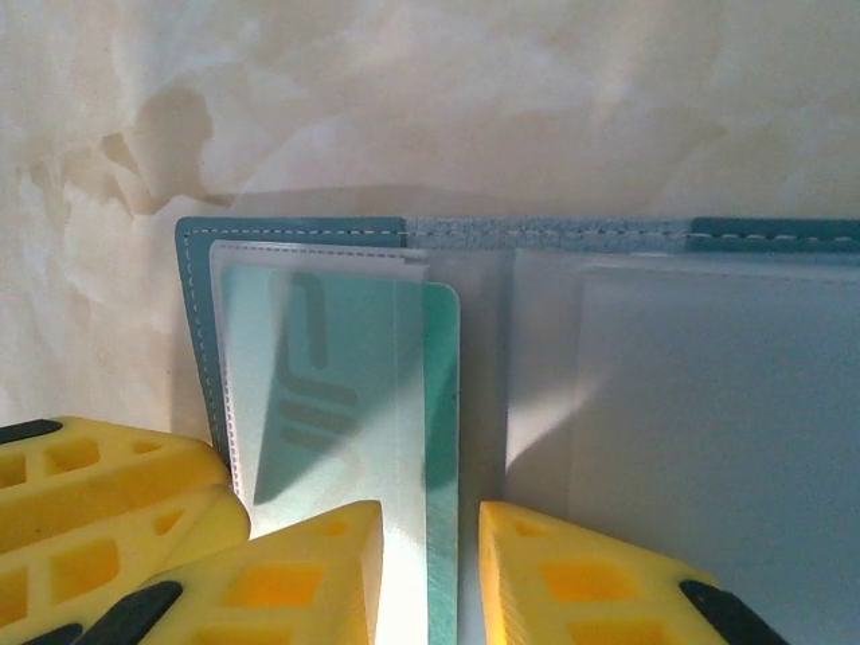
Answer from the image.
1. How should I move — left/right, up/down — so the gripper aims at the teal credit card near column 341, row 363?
left 0.017 m, then up 0.023 m
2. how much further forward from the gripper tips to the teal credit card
about 0.018 m
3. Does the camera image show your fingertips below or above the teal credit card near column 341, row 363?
below
